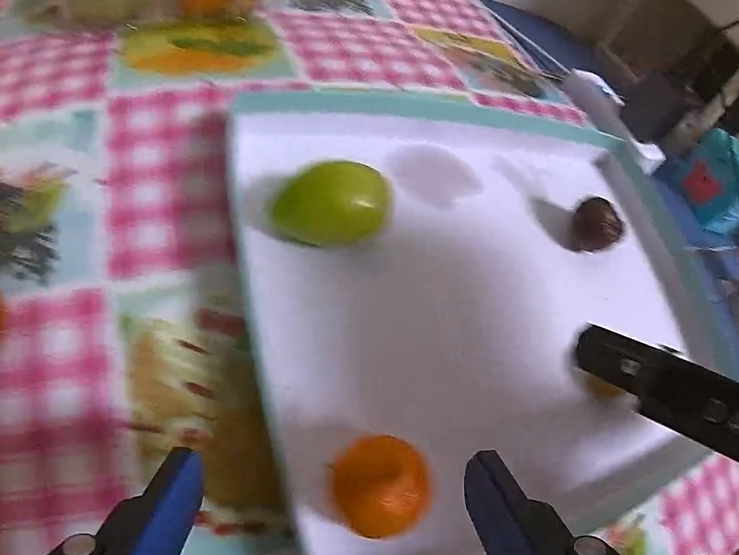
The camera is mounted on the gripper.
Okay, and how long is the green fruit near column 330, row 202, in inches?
Around 2.0 in long.

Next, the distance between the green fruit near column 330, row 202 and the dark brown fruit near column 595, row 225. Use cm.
Approximately 15.7 cm.

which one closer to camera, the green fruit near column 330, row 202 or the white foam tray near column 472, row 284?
the green fruit

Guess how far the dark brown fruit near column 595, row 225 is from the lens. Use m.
Roughly 0.223 m.

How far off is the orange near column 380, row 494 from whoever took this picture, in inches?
Maybe 5.5 in.

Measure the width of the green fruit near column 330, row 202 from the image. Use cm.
Looks like 3.7 cm.

